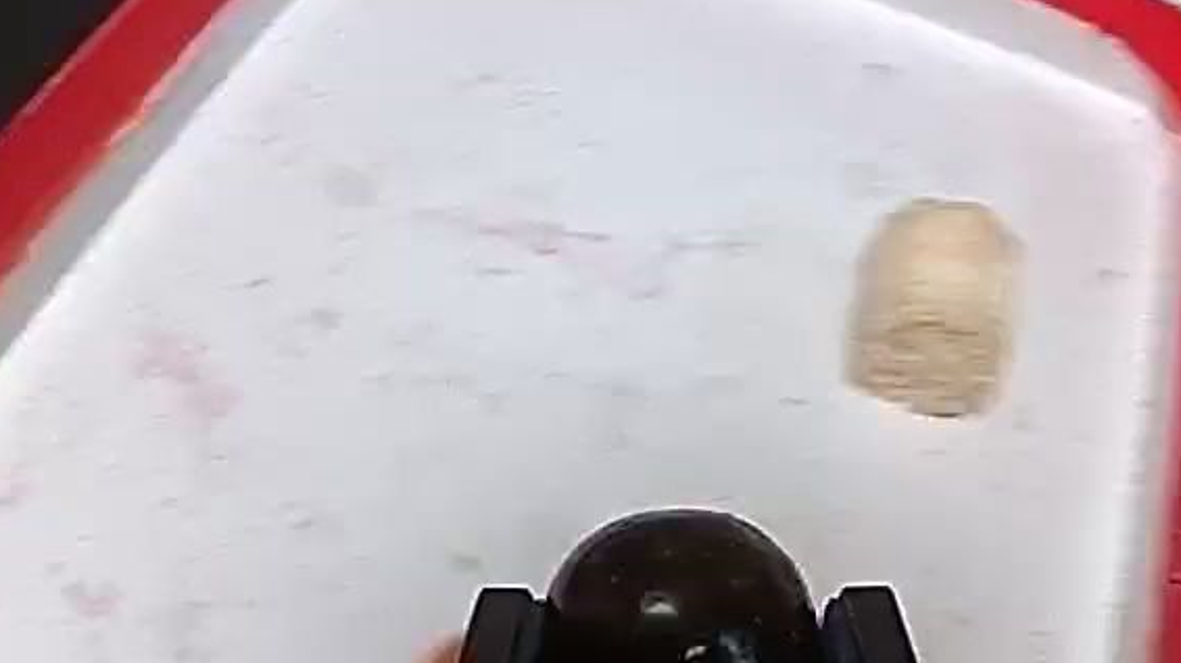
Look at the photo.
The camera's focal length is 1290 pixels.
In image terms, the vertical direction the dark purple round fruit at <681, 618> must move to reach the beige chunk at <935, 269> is up.
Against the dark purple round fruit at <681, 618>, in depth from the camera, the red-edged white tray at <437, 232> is farther.
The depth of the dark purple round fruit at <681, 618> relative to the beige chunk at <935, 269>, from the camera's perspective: closer.
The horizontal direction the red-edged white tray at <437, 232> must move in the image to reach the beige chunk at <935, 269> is right.
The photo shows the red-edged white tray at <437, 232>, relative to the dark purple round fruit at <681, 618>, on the left.
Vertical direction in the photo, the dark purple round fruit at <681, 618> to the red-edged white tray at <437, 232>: up.
